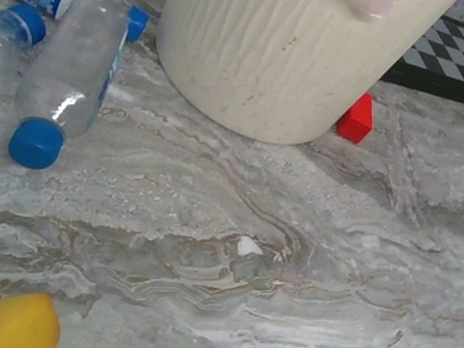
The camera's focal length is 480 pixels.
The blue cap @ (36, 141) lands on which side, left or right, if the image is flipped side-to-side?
Right.
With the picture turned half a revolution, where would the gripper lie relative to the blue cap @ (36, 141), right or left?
Left.
